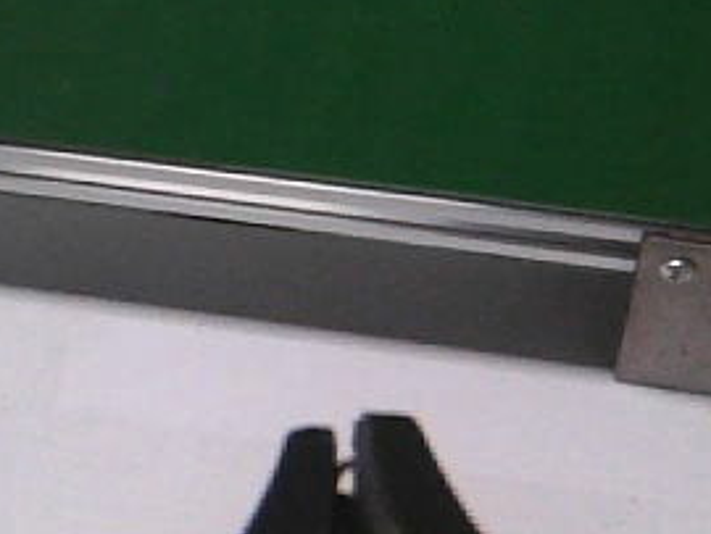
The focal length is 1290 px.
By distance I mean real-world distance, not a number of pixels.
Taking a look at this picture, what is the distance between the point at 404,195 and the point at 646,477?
9.8 centimetres

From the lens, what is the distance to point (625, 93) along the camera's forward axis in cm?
30.4

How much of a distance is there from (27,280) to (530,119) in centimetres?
15.1

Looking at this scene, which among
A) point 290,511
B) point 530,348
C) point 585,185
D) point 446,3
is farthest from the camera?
point 530,348

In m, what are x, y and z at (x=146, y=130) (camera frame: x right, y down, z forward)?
(-0.050, -0.033, 0.306)

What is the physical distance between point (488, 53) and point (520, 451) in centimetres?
10.1

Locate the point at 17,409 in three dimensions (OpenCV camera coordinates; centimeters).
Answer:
(-9.0, 3.8, 34.9)

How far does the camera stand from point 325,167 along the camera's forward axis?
0.297 metres

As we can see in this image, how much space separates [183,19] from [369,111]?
5.6 cm

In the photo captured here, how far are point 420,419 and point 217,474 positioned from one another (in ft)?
0.177

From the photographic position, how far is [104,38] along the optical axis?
321 millimetres

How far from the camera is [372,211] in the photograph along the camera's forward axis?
0.298 meters

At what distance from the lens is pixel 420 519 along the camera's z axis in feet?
0.311

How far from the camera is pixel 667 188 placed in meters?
0.290

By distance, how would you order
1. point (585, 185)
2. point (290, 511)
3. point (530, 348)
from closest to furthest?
1. point (290, 511)
2. point (585, 185)
3. point (530, 348)

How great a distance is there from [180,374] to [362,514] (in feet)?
0.852

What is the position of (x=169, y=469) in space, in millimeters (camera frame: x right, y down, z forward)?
(-48, 52, 338)

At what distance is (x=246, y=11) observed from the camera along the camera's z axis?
324 millimetres

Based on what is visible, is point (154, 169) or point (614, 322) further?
point (614, 322)

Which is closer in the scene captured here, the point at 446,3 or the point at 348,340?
the point at 446,3

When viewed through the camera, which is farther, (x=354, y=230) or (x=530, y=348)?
(x=530, y=348)

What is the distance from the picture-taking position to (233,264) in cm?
34.3

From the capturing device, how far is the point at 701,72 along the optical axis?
0.306m
